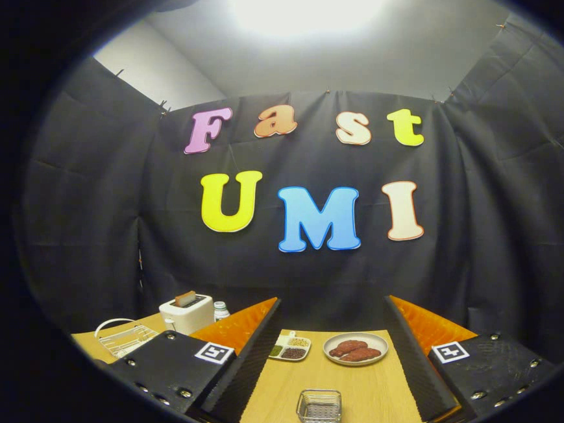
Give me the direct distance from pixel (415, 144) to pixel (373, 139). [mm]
Somewhere around 218 millimetres.
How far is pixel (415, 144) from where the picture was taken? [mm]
851 millimetres.
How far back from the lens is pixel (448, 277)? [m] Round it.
Approximately 0.67 metres.
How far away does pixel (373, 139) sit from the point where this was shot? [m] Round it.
0.90 metres from the camera.
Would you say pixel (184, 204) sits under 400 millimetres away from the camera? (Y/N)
N
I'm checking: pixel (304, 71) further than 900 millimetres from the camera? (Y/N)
Y
